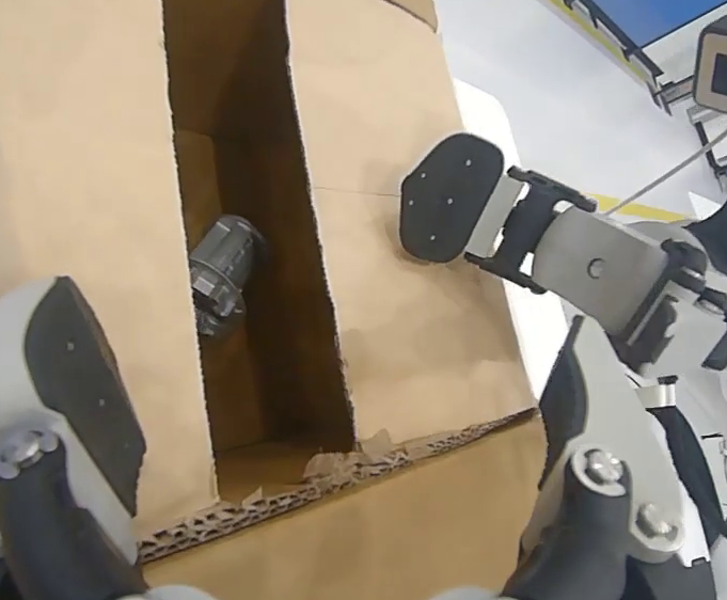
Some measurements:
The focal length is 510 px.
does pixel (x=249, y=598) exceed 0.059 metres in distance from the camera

yes

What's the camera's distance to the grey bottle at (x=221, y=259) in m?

0.285 metres

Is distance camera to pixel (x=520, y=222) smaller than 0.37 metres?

yes

